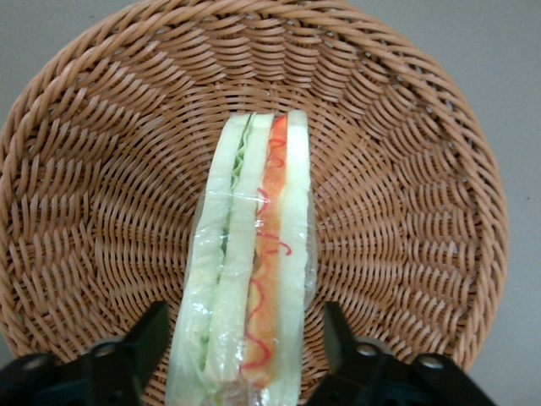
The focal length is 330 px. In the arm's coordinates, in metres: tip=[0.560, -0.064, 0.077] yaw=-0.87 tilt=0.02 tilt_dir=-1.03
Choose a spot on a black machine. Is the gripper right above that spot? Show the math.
Black machine: at (112, 375)
Spot straight below the gripper: (248, 312)
Error right in the image ≈ -0.035 m
Error up in the image ≈ 0.015 m, ignoring height (the point only appears below the landing spot because of the viewpoint)
Image right, in the arm's axes = (cos(yaw), sin(yaw)) = (cos(-0.87), sin(-0.87)) = (0.645, -0.764)
Image up, in the arm's axes = (-sin(yaw), cos(yaw)) = (0.764, 0.645)
Move = error right * image right + error up * image up = -0.035 * (0.645, -0.764) + 0.015 * (0.764, 0.645) = (-0.011, 0.036) m
New position = tip + move = (0.560, -0.064) + (-0.011, 0.036) = (0.549, -0.028) m
Length of the move = sqrt((-0.011)^2 + 0.036^2) = 0.038 m
Lined up (within 0.02 m)? 0.038 >= 0.02, so no
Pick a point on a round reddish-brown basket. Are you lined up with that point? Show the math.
Round reddish-brown basket: at (112, 133)
Spot straight below the gripper: (248, 312)
Error right in the image ≈ -0.086 m
Error up in the image ≈ 0.092 m
Image right, in the arm's axes = (cos(yaw), sin(yaw)) = (cos(-0.87), sin(-0.87)) = (0.645, -0.764)
Image up, in the arm's axes = (-sin(yaw), cos(yaw)) = (0.764, 0.645)
Move = error right * image right + error up * image up = -0.086 * (0.645, -0.764) + 0.092 * (0.764, 0.645) = (0.015, 0.125) m
New position = tip + move = (0.560, -0.064) + (0.015, 0.125) = (0.575, 0.061) m
Length of the move = sqrt(0.015^2 + 0.125^2) = 0.126 m
Lined up (within 0.02 m)? 0.126 >= 0.02, so no
